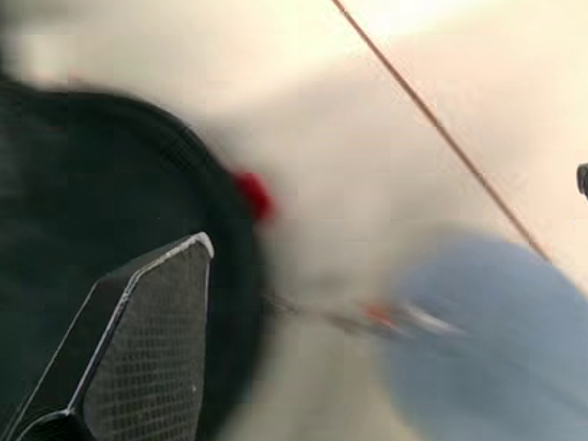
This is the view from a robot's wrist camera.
- Let me know the depth of the spot at (327,232). (Unit: centimetres) Leave out the unit.
= 22.5
- From where this photo was taken, how far away is the spot at (382,189), in centimetres? Leave out the unit.
= 24.1
- Let me know the depth of the spot at (113,65). (Unit: centimetres) Leave out the unit.
= 23.0
